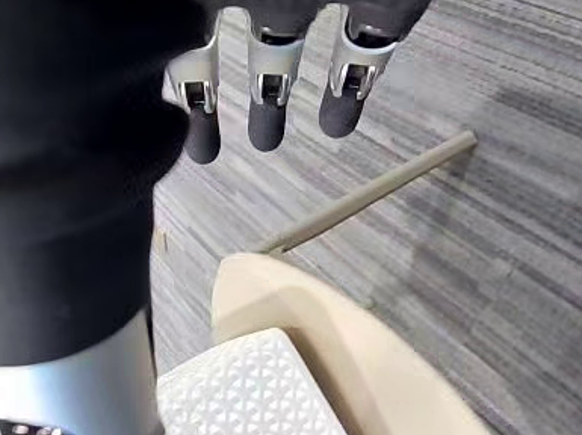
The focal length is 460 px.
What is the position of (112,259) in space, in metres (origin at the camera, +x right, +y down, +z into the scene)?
(-0.024, 0.006, 0.060)

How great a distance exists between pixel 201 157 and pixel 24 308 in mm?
133

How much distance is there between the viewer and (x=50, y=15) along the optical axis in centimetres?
4.1

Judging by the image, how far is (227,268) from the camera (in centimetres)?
49.5

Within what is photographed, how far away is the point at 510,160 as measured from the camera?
1.941ft

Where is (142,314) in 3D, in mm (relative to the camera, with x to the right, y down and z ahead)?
(-24, 15, 71)

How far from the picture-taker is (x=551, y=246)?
595 millimetres

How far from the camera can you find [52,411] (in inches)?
2.54

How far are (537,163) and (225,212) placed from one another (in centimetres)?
85.3

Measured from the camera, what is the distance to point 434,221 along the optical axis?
718 mm

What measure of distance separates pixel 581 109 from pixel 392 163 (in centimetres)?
27.4

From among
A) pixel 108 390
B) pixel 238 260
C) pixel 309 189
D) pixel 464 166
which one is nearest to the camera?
pixel 108 390

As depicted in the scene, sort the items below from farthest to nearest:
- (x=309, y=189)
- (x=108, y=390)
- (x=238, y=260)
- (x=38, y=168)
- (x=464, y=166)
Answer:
(x=309, y=189), (x=464, y=166), (x=238, y=260), (x=108, y=390), (x=38, y=168)

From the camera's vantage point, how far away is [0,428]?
0.223 feet

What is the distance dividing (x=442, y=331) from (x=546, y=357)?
6.59 inches

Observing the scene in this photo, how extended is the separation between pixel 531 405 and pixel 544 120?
431 mm

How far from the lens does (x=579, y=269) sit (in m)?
0.580

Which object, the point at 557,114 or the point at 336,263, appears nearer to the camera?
the point at 557,114

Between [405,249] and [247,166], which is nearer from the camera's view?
[405,249]

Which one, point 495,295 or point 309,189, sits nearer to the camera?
point 495,295

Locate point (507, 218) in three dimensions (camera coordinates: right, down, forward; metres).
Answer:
(0.284, 0.000, 0.625)

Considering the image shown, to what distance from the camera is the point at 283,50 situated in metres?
0.147

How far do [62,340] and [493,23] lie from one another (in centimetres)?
60.4
